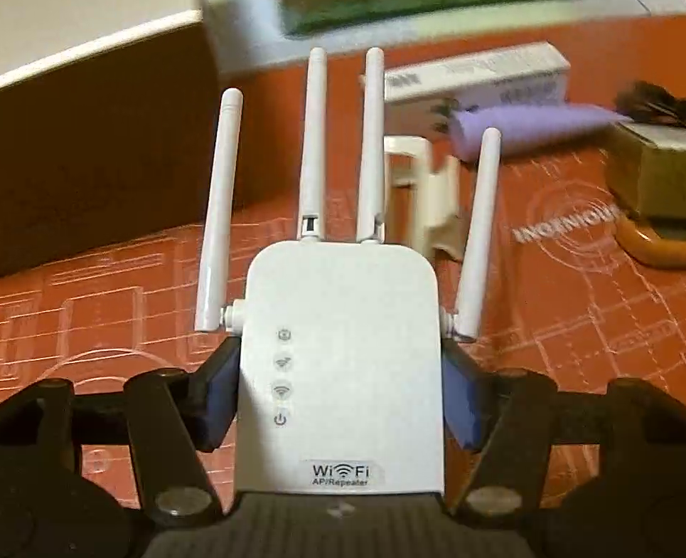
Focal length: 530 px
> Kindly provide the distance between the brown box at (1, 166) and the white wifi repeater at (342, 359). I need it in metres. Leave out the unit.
0.201
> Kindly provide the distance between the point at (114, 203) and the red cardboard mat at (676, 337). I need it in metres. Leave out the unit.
0.292
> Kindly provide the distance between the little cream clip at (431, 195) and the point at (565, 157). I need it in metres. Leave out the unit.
0.106
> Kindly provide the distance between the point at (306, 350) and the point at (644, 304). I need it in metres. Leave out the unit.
0.195
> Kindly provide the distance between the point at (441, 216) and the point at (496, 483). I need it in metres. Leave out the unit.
0.182
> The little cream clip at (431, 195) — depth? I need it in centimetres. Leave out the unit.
24.7
